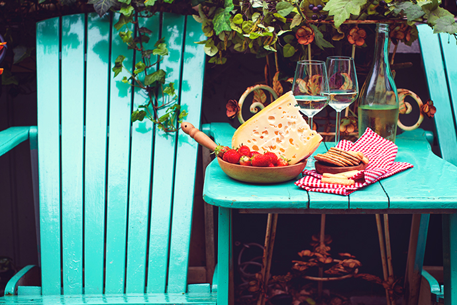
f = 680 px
Question: Please work out how wide the green glass bottle is. In m, please. Round it.
Answer: Somewhere near 0.1 m.

Question: The cheese with holes — how wide is it in reality, in m? Round it.
Answer: 0.2 m

Question: What is the longest dimension of the wooden plank seen at x=71, y=149, in m? Round it.
Answer: That's around 0.8 m.

